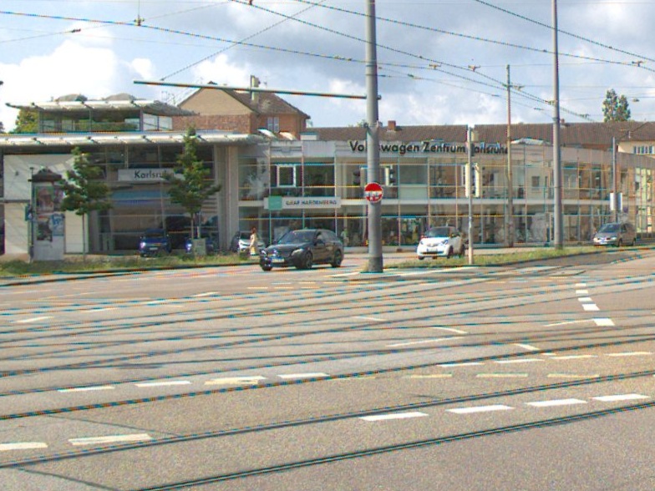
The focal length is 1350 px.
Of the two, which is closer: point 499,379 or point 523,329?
point 499,379

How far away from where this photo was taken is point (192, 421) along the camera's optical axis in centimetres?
1047

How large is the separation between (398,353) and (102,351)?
12.7 feet

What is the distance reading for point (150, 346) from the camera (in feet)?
57.3

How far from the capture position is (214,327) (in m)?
20.7

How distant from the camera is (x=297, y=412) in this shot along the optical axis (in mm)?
10803

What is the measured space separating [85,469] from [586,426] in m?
3.47

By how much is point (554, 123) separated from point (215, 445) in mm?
55495

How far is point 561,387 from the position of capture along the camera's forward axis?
11.7m

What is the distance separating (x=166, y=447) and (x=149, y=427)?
816 millimetres

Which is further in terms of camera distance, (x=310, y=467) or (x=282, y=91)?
(x=282, y=91)

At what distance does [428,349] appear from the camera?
15.9 m

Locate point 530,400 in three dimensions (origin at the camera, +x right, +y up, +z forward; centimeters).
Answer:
(165, -121, 1092)

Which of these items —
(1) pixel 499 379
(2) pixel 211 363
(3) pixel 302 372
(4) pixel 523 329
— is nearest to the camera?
(1) pixel 499 379

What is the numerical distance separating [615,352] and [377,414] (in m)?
5.28

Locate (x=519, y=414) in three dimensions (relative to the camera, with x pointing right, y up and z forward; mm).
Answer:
(1450, -1228, 10157)

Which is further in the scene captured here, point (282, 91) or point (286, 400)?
point (282, 91)

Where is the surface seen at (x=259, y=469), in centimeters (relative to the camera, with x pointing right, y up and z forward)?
(-40, -128, 826)

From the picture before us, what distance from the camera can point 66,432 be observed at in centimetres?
1012

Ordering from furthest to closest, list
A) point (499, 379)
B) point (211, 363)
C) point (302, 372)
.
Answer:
point (211, 363) → point (302, 372) → point (499, 379)

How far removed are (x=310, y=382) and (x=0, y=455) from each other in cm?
442

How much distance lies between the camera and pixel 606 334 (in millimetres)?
17246

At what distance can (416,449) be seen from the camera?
8.82 m
